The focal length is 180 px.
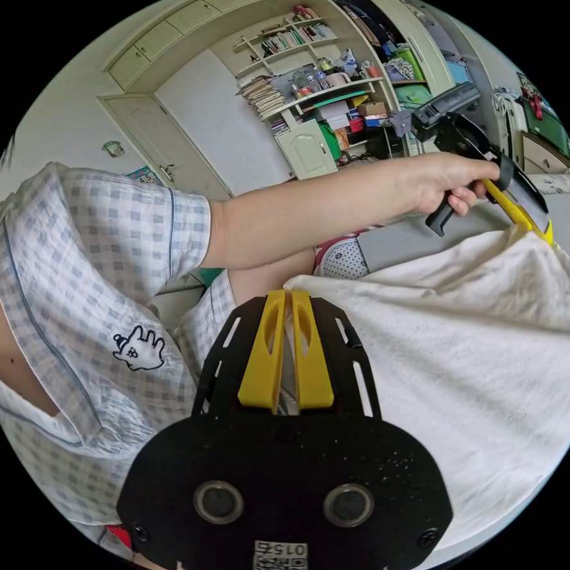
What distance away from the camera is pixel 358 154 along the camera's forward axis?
5.340ft

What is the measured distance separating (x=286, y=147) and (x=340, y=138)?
1.904ft

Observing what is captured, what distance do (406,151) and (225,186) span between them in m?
2.075

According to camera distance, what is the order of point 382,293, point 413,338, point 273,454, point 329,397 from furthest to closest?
point 382,293
point 413,338
point 329,397
point 273,454

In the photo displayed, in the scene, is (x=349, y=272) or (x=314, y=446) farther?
(x=349, y=272)

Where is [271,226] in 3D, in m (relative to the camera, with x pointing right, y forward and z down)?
(-0.014, 0.171, -0.057)

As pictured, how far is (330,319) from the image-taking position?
92 mm

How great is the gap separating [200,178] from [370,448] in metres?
2.273

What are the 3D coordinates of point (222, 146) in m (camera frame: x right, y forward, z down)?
(-0.736, 1.683, -1.621)

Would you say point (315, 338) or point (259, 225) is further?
point (259, 225)

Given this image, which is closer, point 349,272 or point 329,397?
point 329,397

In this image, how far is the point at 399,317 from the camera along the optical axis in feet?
0.415

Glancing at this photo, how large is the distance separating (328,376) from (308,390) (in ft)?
0.034

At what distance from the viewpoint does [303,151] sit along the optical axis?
134.4cm

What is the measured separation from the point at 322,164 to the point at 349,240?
162.2cm

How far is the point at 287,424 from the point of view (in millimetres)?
45

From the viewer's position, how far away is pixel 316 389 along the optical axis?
6.0 cm

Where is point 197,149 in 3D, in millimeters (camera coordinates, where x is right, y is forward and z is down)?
(-1051, 1687, -1633)

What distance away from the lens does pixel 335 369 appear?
6.7 cm

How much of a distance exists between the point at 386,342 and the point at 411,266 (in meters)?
0.081

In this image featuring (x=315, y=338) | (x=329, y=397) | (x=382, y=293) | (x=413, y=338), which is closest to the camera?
(x=329, y=397)

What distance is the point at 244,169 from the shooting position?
1925mm

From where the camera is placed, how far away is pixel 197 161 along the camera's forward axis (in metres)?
1.676
